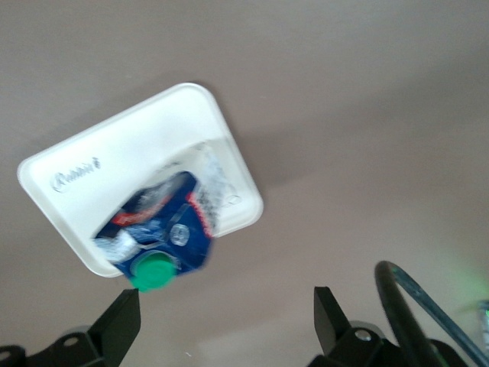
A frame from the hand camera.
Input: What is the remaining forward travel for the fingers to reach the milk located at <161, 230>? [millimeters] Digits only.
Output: 62
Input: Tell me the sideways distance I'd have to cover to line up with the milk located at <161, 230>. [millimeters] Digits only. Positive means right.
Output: -53
